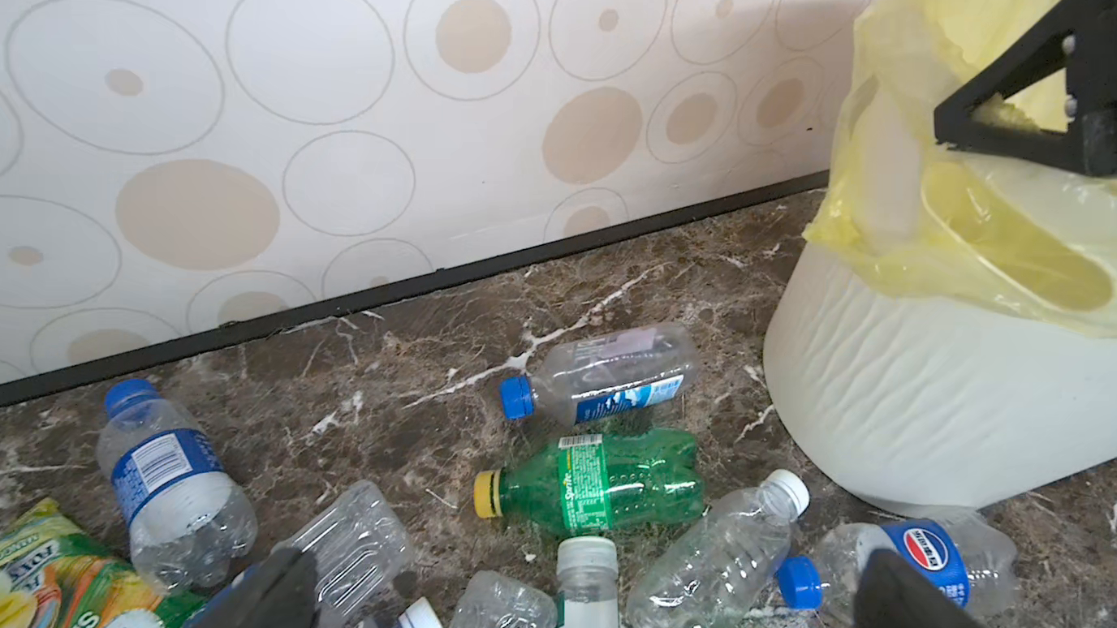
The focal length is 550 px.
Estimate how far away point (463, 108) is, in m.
0.452
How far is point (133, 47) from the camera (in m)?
0.330
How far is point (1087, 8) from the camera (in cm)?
18.5
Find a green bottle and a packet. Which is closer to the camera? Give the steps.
Green bottle: at (596, 485), depth ≈ 36.8 cm
Packet: at (5, 611), depth ≈ 32.4 cm
Comparison: 32.4 < 36.8
Closer: packet
